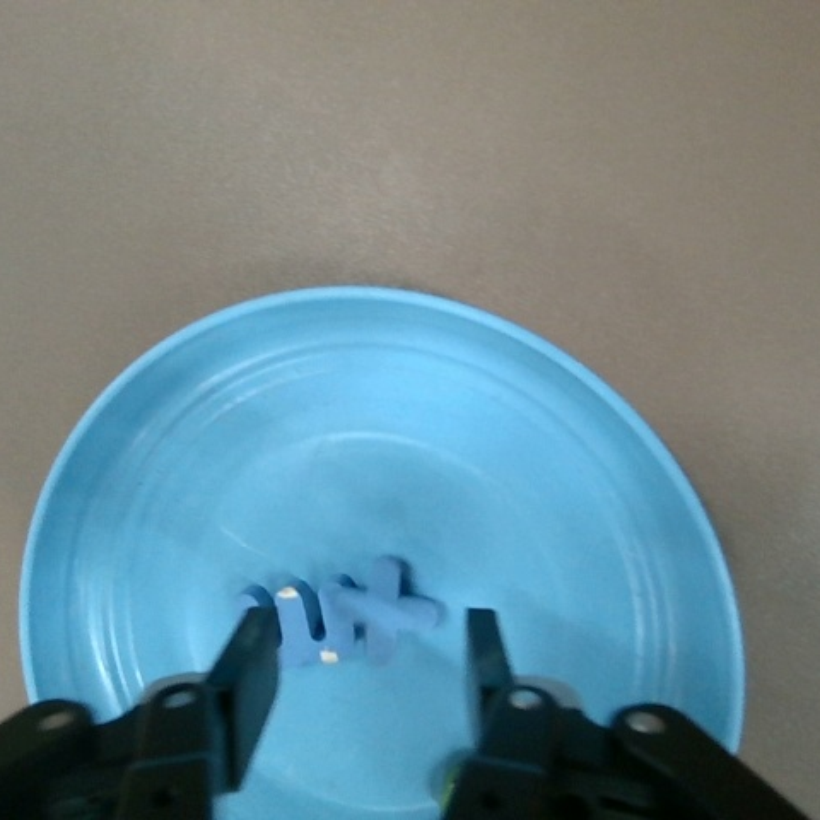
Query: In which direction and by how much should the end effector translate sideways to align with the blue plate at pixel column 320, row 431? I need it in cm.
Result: 1.6 centimetres left
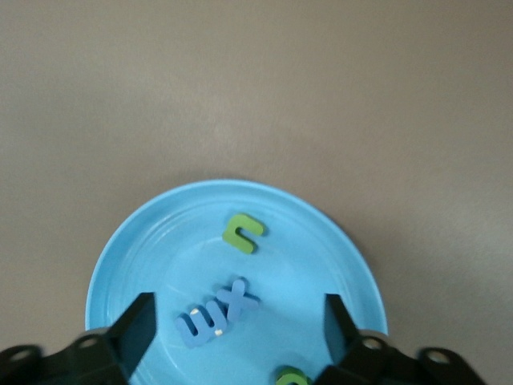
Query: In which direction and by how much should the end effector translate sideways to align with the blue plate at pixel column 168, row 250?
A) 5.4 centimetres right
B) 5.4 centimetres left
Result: B
